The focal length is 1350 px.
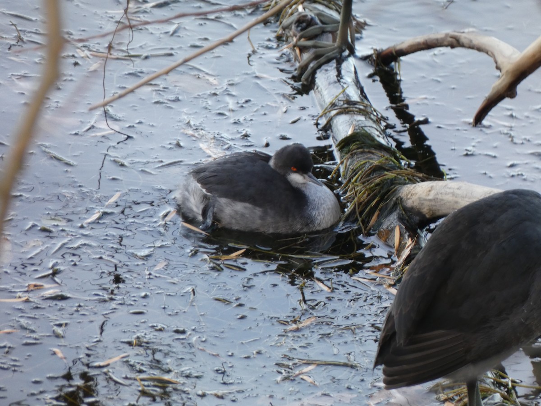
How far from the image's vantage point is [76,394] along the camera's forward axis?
7.52m

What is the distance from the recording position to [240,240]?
1116 cm

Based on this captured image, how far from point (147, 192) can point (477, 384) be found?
519 centimetres

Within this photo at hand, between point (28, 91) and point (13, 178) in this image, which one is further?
point (28, 91)

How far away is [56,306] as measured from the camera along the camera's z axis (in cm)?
902

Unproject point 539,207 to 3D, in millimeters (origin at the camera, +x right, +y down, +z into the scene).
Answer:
(1488, 24, 7461)

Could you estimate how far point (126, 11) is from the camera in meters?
6.19

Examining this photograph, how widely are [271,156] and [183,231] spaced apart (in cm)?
135

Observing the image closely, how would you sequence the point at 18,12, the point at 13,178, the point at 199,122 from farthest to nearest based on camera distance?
1. the point at 18,12
2. the point at 199,122
3. the point at 13,178

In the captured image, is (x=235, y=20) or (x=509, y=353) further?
(x=235, y=20)

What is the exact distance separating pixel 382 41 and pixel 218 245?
7.10 metres

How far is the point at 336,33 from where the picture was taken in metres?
15.8

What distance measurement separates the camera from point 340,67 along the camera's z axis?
48.8 feet

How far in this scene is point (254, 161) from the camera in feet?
37.4

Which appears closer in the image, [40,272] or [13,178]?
[13,178]

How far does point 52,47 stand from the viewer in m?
2.39

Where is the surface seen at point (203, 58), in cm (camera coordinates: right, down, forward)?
(-81, -175, 1634)

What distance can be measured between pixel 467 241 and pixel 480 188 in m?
3.03

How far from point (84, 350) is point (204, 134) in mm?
5510

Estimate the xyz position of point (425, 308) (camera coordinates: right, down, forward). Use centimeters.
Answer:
(79, 54, 692)

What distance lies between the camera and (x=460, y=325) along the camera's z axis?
688cm

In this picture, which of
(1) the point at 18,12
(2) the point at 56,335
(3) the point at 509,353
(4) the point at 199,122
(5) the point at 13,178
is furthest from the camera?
(1) the point at 18,12

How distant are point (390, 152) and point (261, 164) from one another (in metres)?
1.81
